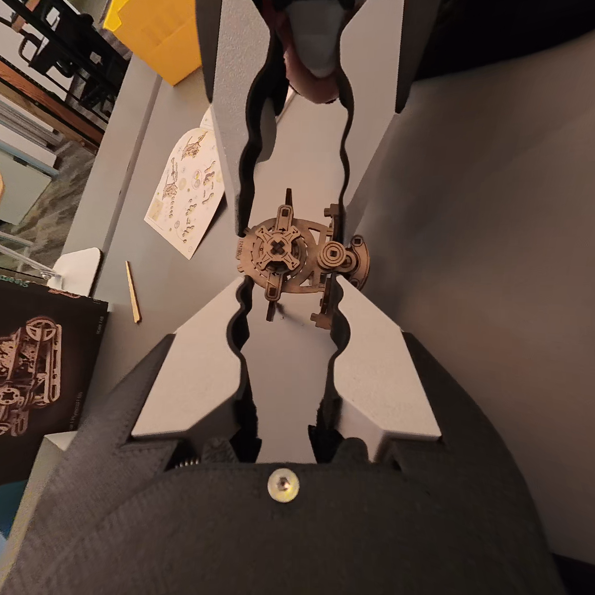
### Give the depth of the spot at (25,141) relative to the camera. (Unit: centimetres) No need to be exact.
~300 centimetres

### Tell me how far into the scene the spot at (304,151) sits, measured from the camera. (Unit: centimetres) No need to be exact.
~26 centimetres

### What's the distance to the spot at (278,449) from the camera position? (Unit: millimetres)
~186 millimetres

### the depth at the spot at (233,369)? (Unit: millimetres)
~79 millimetres

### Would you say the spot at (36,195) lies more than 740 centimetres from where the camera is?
no

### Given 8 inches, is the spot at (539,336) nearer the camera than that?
yes

